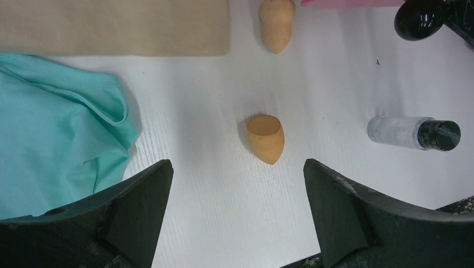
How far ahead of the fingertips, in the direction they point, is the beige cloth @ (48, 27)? 132 mm
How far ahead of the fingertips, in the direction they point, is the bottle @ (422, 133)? 72 mm
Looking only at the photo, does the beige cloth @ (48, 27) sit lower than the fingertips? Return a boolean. False
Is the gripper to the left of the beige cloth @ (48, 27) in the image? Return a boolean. False
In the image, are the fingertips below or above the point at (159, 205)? Above
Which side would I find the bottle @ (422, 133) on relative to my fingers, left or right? Right
